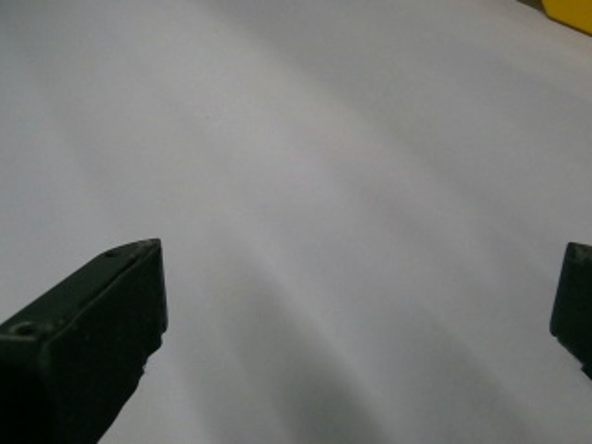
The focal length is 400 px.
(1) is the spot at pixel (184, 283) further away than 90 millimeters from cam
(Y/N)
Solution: Y.
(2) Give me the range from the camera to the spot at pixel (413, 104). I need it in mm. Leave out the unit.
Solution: 183
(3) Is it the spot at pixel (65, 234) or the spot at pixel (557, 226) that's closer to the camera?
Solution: spot at pixel (557, 226)
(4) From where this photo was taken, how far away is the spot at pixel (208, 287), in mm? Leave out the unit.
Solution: 150
